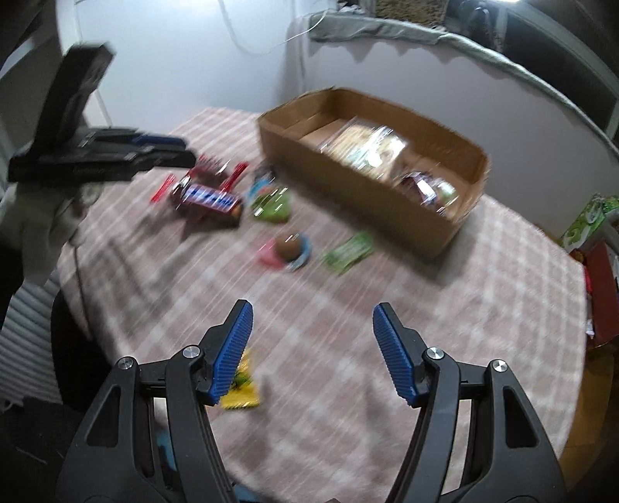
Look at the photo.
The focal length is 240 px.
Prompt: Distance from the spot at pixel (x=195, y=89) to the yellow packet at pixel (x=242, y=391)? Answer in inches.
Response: 23.0

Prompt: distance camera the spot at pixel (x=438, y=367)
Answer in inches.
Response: 2.6

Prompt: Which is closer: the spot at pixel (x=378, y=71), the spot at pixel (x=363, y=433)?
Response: spot at pixel (x=363, y=433)

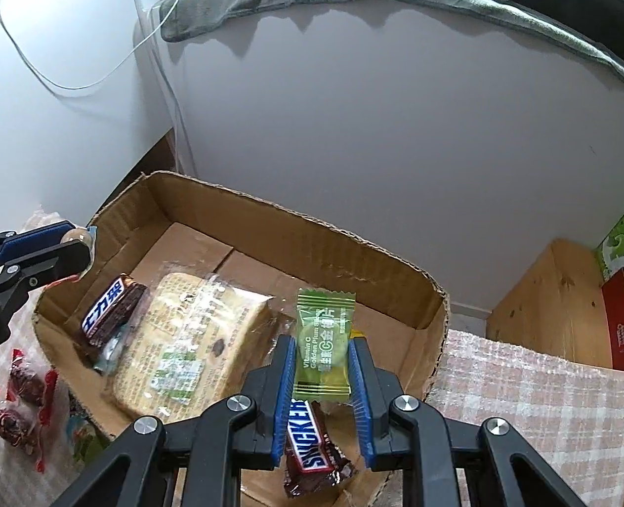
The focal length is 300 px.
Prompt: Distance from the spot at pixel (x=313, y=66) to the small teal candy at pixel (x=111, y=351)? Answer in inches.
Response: 20.1

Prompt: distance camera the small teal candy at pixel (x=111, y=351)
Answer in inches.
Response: 7.5

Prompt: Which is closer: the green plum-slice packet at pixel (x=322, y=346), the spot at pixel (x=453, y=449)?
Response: spot at pixel (x=453, y=449)

